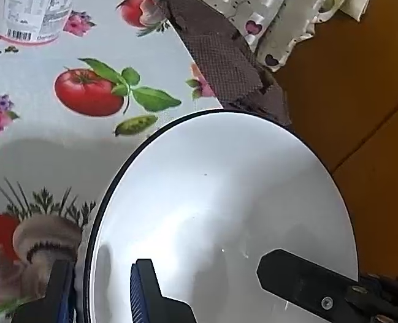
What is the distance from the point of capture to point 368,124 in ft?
2.955

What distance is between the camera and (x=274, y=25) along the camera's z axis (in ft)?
2.954

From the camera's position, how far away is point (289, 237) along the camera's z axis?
16.6 cm

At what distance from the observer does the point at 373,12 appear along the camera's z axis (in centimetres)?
82.2

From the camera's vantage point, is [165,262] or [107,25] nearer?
[165,262]

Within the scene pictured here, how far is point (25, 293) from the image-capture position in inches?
8.26

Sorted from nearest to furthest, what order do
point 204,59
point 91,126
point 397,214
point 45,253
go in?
point 45,253
point 91,126
point 204,59
point 397,214

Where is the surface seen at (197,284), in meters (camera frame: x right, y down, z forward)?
(0.001, 0.054, 0.162)

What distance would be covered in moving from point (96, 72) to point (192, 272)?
26.7 centimetres

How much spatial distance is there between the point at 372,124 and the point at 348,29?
0.241 metres

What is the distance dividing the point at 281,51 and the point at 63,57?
69.7 cm

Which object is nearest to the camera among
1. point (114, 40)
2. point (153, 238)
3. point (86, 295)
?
point (86, 295)

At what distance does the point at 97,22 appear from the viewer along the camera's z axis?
1.377 feet

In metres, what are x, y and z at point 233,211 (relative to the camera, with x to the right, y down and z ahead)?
(0.016, 0.022, 0.170)

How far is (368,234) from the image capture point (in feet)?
3.107

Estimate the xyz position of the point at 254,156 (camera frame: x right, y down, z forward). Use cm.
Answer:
(2.4, -0.2, 15.9)

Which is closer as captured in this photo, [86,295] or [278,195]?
[86,295]

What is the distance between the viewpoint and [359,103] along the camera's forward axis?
2.972 feet

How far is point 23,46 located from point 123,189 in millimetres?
288

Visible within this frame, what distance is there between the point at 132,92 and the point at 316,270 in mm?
282

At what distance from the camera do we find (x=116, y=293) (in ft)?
0.426

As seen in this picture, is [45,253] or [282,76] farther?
[282,76]

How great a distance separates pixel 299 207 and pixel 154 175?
0.219ft
